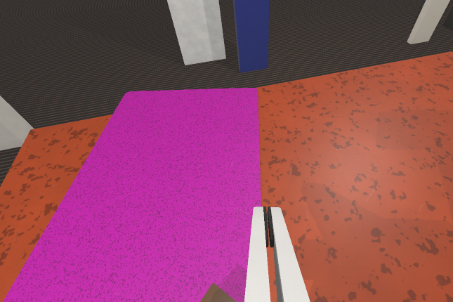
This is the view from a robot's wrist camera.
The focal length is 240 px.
Weighing the surface at column 57, row 141 against the surface at column 305, row 152, the one closer to the hand is the surface at column 305, row 152.
Counting only the direction the gripper points, the surface at column 212, row 205 is ahead of the jaw tips by 75 millimetres.
The surface at column 212, row 205 lies to the gripper's left.
